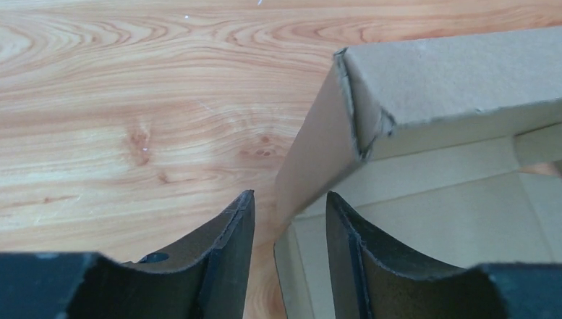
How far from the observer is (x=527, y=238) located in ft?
0.731

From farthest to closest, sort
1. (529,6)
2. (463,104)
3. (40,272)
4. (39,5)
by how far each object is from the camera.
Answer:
(529,6), (39,5), (463,104), (40,272)

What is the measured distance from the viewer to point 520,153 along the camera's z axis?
9.35 inches

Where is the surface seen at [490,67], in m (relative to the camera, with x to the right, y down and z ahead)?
(0.068, -0.030, 0.098)

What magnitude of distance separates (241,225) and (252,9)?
0.228m

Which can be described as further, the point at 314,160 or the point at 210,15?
the point at 210,15

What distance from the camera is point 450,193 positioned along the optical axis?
225 mm

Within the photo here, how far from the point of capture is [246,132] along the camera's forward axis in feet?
0.783

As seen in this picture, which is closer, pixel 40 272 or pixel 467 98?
pixel 40 272

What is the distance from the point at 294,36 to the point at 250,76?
54mm

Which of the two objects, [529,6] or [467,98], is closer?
[467,98]

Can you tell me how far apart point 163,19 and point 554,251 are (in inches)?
13.99

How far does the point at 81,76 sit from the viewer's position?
24.2 cm

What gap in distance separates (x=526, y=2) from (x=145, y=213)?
0.399 m

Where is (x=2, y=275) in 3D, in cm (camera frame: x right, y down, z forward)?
(-2.8, 1.2, 3.2)

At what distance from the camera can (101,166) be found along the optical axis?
0.223m

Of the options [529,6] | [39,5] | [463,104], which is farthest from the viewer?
[529,6]

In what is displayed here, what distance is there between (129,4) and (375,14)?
0.212m

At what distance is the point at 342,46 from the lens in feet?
0.880

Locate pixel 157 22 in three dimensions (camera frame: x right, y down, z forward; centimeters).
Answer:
(-10.2, -11.3, 26.1)

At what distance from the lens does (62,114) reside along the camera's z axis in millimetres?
232

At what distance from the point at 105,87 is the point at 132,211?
9.9 centimetres

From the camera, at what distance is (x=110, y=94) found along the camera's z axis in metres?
0.239
